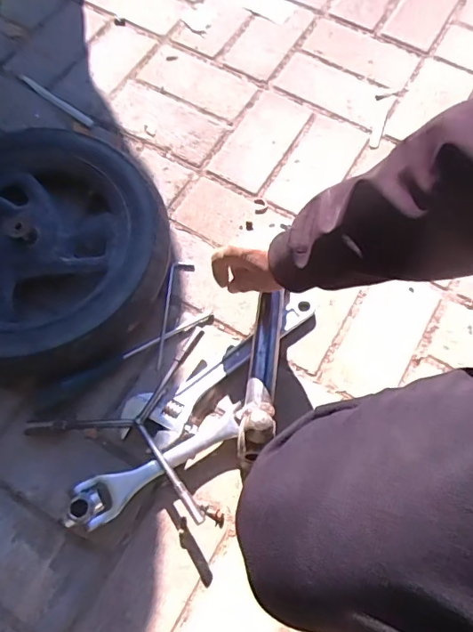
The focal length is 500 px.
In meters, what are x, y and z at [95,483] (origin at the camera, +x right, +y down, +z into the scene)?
(-0.157, 0.187, 0.559)

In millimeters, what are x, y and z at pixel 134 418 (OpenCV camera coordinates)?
(-120, 121, 593)

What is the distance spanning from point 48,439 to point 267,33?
0.751 meters

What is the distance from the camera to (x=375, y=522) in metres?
0.294

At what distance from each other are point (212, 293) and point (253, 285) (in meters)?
0.133

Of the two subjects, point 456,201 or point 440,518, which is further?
point 456,201

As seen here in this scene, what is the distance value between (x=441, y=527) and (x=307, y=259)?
0.260 metres

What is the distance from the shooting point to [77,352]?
0.596 m

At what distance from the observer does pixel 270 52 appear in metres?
0.854

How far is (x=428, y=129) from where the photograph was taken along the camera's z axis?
371 millimetres

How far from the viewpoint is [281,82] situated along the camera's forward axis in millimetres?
832

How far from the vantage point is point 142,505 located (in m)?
0.583

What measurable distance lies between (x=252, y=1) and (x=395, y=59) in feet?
0.897

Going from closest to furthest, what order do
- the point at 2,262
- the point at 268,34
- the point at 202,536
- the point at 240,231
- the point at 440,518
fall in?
1. the point at 440,518
2. the point at 202,536
3. the point at 2,262
4. the point at 240,231
5. the point at 268,34

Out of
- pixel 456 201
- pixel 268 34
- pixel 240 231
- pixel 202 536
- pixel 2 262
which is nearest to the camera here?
pixel 456 201

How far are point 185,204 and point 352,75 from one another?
1.225ft

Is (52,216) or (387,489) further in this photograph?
(52,216)

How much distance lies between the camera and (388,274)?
0.441 m

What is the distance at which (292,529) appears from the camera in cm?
30.3

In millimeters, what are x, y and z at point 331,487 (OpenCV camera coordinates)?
(58, 105, 308)

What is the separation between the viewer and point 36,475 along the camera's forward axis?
1.940 feet

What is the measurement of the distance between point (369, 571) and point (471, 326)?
478 mm

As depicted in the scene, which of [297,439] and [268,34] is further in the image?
[268,34]
